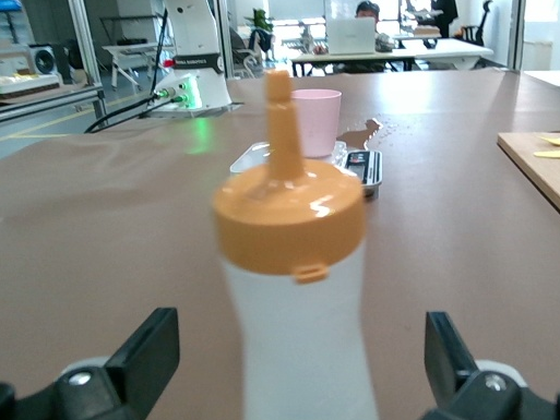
Follow the gripper's pointing line: does it get within 0.049 m of the pink cup?

no

Calculate the gripper-frame translation, excluding approach, that aligns the gripper with the bottle @ (290, 213). Answer in m. Number only. Positive means right and down.

(-0.002, -0.050)

depth of the bottle @ (290, 213)
Answer in m. Number only.

0.124

Going 0.16 m along the direction the fingers point: short of the pink cup still?

yes

